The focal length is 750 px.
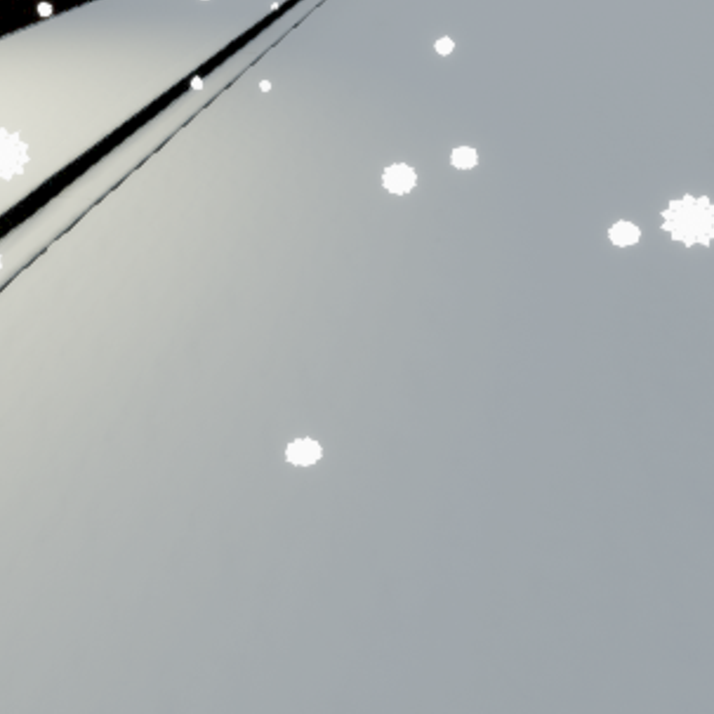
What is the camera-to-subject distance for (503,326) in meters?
4.56

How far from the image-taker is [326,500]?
3.53m

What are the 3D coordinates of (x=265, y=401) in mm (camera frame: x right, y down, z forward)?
(-506, 208, 4092)

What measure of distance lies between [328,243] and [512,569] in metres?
2.88

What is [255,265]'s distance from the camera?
208 inches

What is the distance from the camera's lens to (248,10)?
38.8 ft

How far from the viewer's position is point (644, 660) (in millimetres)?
2955

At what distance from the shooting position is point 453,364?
4286mm

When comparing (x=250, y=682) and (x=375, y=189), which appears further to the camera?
(x=375, y=189)

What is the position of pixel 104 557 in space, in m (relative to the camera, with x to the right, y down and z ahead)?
(-1.09, 0.82, 3.32)

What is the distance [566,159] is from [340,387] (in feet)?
11.8

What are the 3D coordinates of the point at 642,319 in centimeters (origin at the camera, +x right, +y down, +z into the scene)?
(162, -26, 458)

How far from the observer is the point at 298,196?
620cm

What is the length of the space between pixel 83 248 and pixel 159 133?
2.42m

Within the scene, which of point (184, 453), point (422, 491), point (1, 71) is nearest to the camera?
point (422, 491)

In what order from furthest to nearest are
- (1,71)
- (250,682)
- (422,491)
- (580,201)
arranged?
(1,71) > (580,201) > (422,491) > (250,682)

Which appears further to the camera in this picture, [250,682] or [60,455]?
[60,455]

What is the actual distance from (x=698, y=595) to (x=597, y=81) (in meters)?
6.64

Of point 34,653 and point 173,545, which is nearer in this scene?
point 34,653

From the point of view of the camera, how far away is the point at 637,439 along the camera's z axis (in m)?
3.82

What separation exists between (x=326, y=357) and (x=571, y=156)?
3488 mm

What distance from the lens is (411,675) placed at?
2915 mm

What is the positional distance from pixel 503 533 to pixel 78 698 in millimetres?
1744
